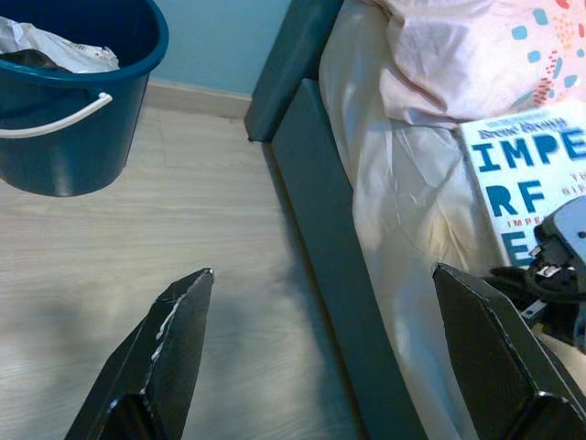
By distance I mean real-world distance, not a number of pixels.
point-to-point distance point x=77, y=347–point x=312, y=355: 0.40 m
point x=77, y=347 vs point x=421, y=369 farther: Point x=77, y=347
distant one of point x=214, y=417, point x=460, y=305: Point x=214, y=417
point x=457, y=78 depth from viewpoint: 0.46 m
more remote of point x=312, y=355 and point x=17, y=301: Point x=312, y=355
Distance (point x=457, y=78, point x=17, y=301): 0.70 m
